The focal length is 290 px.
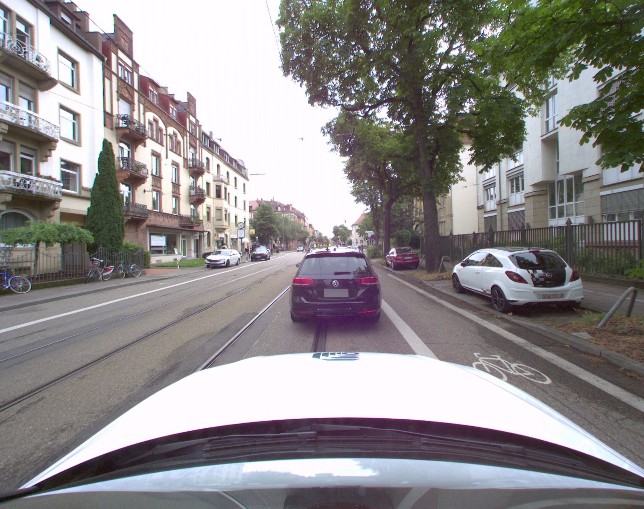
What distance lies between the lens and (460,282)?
8.74 metres

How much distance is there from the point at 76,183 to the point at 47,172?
105 inches

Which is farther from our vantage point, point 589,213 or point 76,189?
point 76,189

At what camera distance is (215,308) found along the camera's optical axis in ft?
23.8

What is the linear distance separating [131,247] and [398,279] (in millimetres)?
19999

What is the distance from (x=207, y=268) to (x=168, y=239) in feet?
53.3

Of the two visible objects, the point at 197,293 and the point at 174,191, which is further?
the point at 174,191

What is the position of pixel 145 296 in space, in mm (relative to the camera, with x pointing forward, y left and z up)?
(9720, 5795, -1355)

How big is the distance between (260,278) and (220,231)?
3252 cm

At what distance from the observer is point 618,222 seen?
46.7 feet

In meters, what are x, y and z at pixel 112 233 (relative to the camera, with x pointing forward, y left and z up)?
(15.63, 11.13, 1.14)

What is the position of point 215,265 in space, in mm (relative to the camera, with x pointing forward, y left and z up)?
(23321, 8503, -815)

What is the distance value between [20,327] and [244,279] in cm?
816

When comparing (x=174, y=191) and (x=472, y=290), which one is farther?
(x=174, y=191)

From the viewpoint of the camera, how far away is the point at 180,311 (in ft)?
23.7

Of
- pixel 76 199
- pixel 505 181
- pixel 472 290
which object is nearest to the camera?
pixel 472 290

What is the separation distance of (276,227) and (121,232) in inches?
2436

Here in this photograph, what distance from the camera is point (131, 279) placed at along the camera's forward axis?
51.0 ft

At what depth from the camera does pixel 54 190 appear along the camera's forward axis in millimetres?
17018

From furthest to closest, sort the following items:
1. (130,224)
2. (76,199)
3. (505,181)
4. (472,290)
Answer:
(130,224) → (505,181) → (76,199) → (472,290)

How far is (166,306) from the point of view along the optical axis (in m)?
7.84

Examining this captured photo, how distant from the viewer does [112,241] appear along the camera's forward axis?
15675 millimetres

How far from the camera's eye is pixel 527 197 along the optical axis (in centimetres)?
2075
